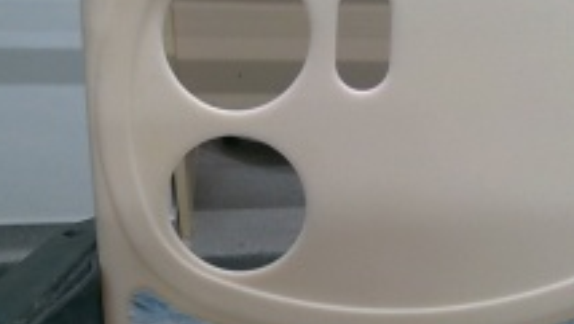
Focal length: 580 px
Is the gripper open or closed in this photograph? This cannot be determined, as no gripper fingers are clearly visible.
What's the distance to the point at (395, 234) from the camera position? approx. 7.2 cm
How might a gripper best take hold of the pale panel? Grip its rim gently.
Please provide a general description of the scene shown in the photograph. A smooth, pale beige panel with rounded cutouts fills most of the view. Grey and whitish surfaces are visible behind it and through its openings. A dark object lies at the lower left, and a patch of blue appears along the bottom edge.
